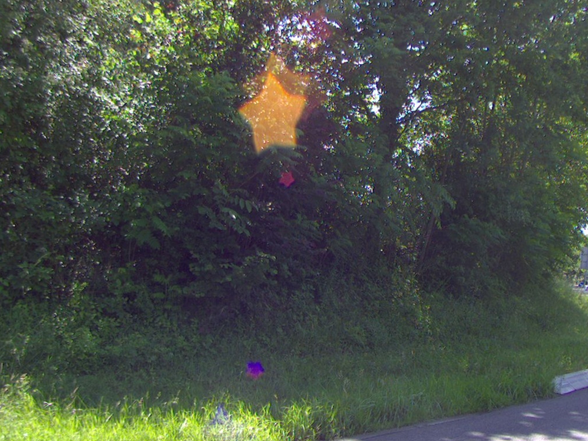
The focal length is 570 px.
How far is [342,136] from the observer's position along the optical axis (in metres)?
10.1

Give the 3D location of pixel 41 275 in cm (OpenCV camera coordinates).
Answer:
(-355, 74, 788)

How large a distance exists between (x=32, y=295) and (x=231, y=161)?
3456mm

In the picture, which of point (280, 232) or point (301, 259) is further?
point (301, 259)

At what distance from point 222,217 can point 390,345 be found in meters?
3.68

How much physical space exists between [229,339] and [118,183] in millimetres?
2729

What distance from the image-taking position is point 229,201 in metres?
8.03

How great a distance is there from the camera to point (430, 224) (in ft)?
46.9

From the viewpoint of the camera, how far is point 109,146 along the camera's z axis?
10.1 meters

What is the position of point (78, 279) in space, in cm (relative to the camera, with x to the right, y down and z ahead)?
(-316, 82, 826)

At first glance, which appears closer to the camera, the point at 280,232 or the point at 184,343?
the point at 184,343

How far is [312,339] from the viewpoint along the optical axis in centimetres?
941

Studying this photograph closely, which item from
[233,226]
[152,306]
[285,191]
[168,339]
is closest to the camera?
[168,339]

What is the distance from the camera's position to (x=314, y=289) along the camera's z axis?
36.1 feet

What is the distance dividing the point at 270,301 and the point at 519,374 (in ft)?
13.8

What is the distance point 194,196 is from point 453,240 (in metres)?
7.61

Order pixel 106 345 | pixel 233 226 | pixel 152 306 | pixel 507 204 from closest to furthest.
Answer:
pixel 106 345
pixel 152 306
pixel 233 226
pixel 507 204

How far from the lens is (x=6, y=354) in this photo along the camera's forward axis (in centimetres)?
675

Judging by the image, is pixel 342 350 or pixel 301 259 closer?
pixel 342 350

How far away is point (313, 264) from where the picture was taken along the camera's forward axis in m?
10.5

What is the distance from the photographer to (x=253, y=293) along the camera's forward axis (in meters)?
9.94

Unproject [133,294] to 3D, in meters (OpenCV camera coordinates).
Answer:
(-2.44, 1.08, 8.55)

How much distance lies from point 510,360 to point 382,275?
13.4 ft
